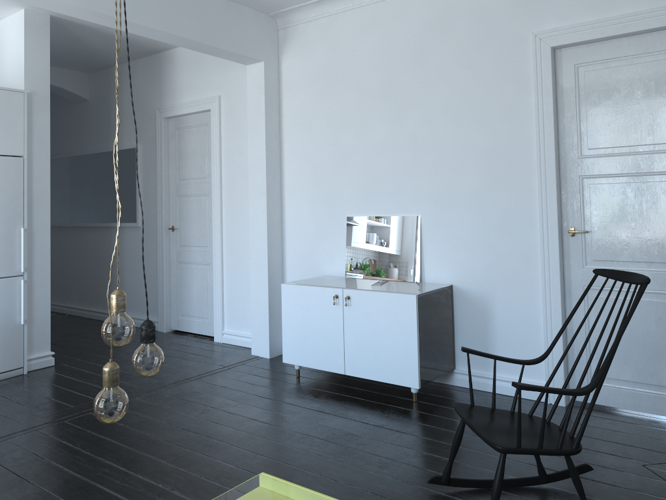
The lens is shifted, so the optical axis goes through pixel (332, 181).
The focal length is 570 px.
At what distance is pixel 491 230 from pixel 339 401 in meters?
1.59

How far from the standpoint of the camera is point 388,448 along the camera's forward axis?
124 inches

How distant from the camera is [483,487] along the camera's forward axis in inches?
105

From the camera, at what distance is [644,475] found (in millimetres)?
2754

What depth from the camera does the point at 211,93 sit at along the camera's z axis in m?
5.89

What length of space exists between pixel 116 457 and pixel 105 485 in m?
0.32

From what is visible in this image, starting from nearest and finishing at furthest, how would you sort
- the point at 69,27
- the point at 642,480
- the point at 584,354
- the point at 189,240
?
1. the point at 642,480
2. the point at 584,354
3. the point at 69,27
4. the point at 189,240

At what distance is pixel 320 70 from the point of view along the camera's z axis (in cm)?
502

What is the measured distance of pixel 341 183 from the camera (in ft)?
16.0

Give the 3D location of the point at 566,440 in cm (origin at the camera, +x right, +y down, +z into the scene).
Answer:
(97, 108, 238)

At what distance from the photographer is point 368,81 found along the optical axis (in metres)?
4.72

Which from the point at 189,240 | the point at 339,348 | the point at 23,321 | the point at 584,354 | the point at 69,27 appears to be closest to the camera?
the point at 584,354

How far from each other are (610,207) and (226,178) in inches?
139

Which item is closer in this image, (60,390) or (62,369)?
(60,390)

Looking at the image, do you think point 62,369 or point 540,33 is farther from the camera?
point 62,369

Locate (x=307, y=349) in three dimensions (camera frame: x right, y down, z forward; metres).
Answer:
(-0.19, 1.27, 4.33)

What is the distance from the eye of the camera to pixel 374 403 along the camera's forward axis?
12.6ft

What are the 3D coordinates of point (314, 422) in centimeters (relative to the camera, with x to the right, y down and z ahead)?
(-11, 149, 354)

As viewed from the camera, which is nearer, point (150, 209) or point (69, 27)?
point (69, 27)

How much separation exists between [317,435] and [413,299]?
1.04 meters

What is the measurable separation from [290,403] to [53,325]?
165 inches

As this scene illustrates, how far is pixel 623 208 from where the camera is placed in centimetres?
359

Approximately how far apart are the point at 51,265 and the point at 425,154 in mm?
5841
